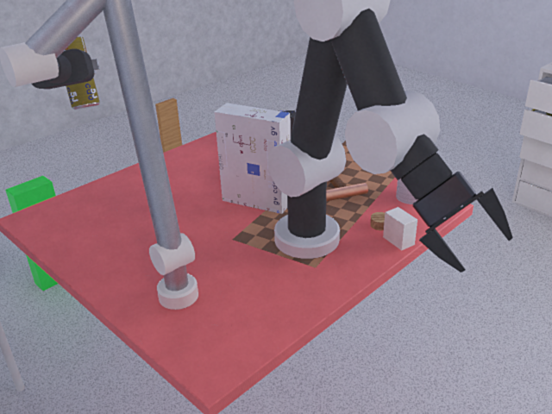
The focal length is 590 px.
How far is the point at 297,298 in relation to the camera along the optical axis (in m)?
1.13

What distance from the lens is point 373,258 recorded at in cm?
122.7

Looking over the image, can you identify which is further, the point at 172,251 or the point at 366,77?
the point at 172,251

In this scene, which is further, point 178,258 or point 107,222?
point 107,222

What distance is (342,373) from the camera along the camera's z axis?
2.17 m

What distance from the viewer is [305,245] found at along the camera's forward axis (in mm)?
1214

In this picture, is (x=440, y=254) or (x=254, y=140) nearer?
(x=440, y=254)

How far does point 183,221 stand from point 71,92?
39.2 centimetres

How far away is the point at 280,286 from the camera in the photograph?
45.61 inches

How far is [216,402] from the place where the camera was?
0.93m

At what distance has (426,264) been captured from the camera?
106.93 inches

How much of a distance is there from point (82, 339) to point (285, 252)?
1.45m

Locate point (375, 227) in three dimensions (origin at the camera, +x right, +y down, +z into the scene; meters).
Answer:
(0.224, 0.046, 1.313)

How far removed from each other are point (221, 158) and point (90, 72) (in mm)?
413

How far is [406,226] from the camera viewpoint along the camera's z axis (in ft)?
4.00

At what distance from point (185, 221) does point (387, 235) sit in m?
0.46

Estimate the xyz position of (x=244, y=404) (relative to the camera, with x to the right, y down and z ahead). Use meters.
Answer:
(-0.110, 0.697, 2.073)
